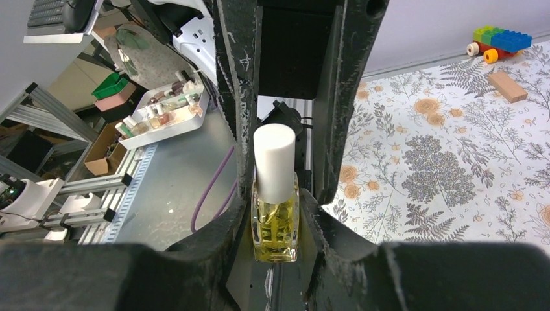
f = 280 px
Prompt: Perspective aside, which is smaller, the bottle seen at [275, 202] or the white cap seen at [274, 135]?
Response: white cap

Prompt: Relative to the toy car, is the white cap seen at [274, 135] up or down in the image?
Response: down

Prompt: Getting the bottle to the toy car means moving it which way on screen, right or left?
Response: right

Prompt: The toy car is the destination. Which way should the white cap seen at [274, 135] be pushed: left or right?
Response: right

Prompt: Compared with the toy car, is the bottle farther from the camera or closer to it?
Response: closer

